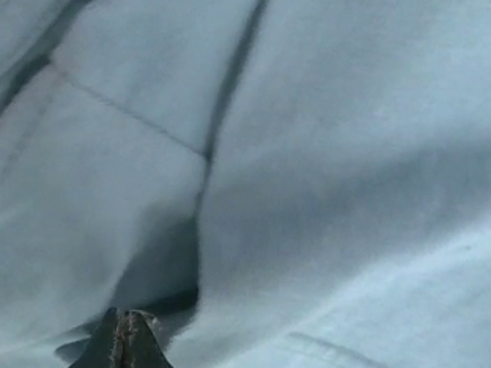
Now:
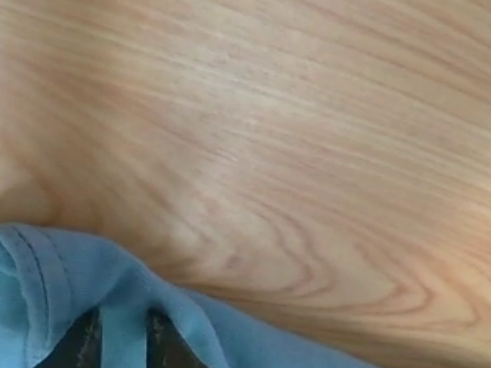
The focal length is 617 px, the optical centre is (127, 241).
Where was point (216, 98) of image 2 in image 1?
out of view
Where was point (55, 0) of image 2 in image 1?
out of view
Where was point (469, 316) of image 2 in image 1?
out of view
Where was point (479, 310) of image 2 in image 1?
out of view
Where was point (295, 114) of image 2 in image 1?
out of view
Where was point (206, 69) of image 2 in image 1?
out of view
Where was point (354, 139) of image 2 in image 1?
out of view
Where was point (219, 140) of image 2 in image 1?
out of view
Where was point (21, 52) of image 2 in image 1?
out of view
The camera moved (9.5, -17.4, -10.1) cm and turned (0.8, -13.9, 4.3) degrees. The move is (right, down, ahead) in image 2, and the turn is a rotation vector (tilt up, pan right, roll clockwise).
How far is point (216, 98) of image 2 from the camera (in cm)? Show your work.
Match in image 1: out of view, so can't triangulate
Estimated depth ≈ 12.0 cm
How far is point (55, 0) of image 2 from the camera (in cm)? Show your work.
Match in image 1: out of view, so can't triangulate
Estimated depth ≈ 10.7 cm
